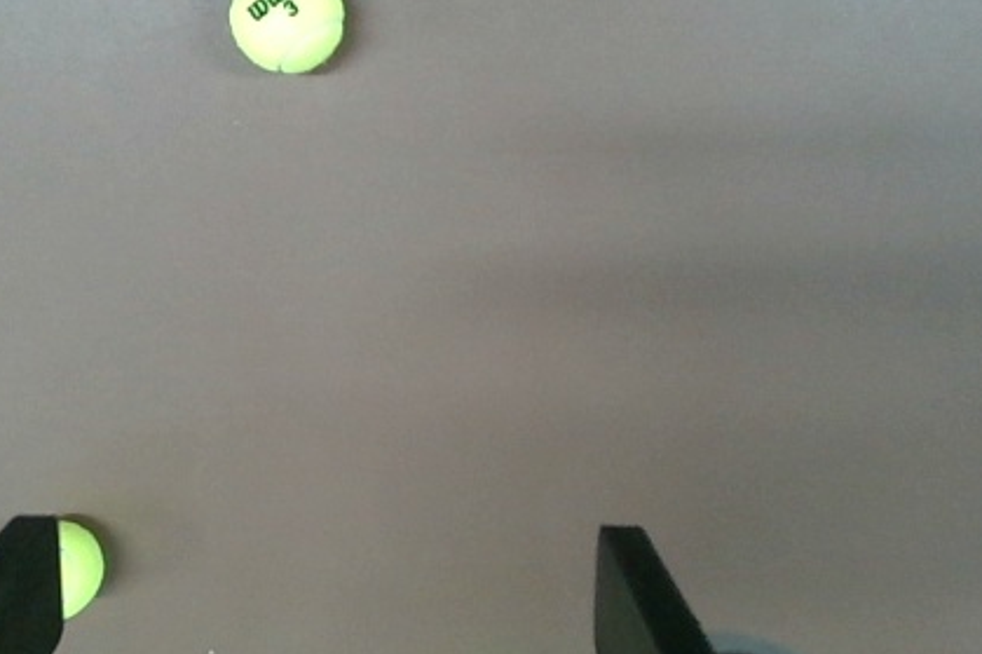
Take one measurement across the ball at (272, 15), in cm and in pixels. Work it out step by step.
True size: about 6.6 cm
Edges: (230, 15), (343, 15)
Size in the image = 343 - 230 = 113 px
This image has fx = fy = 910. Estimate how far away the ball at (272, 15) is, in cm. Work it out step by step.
Distance from the camera = focal length * true size / size in the image = 910 * 6.6 / 113 = 53.2 cm
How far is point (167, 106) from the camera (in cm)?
59.8
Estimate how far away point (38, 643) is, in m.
0.145
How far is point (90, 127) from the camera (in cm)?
60.2
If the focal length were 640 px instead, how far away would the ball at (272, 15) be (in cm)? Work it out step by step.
Distance from the camera = focal length * true size / size in the image = 640 * 6.6 / 113 = 37.4 cm
